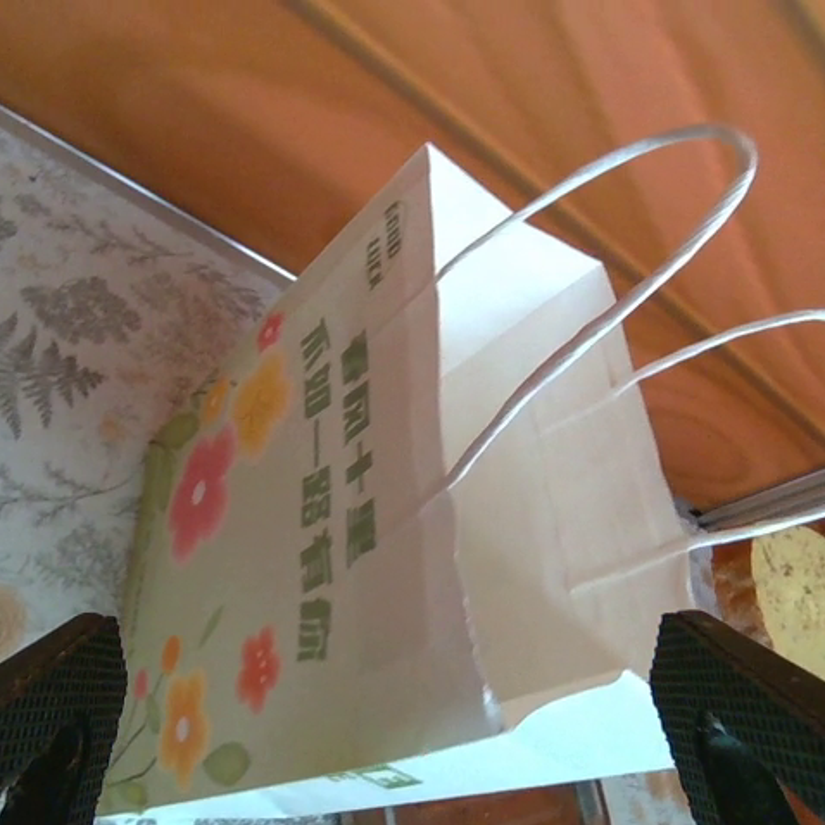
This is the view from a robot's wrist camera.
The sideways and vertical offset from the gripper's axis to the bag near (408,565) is 0.6 cm right and 4.5 cm down.
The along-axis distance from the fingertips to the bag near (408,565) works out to 7.3 cm.
